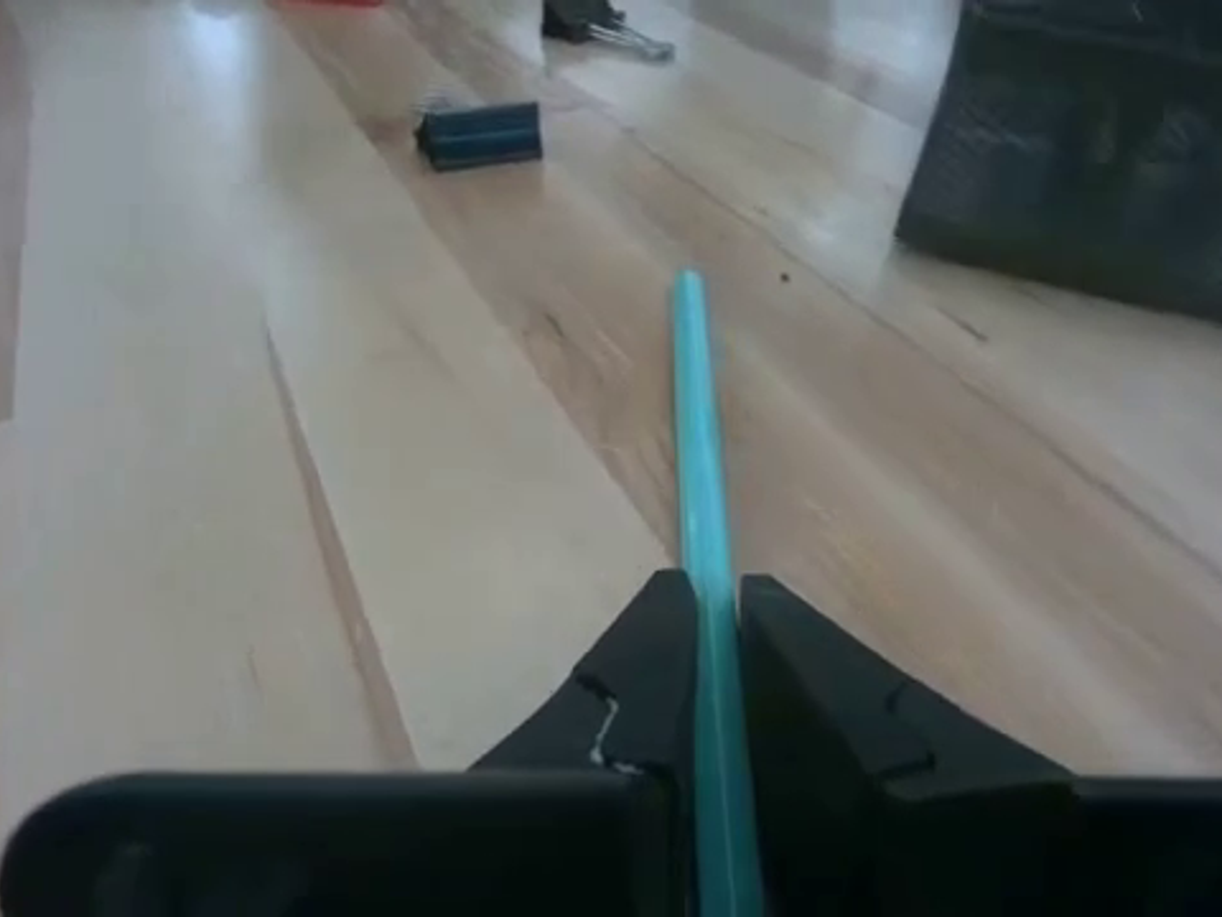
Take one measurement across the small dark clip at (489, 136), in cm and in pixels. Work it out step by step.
Real size: about 3.3 cm
Edges: (419, 142), (538, 132)
Size in pixels = sqrt((538 - 419)^2 + (142 - 132)^2) = 119 px
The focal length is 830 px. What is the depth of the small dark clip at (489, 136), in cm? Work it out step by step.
Depth = focal length * real size / size in pixels = 830 * 3.3 / 119 = 23.0 cm
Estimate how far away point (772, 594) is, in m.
0.098
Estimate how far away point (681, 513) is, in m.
0.131
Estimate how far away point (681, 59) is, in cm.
33.2
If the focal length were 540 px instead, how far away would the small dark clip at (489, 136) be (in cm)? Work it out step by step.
Depth = focal length * real size / size in pixels = 540 * 3.3 / 119 = 15.0 cm
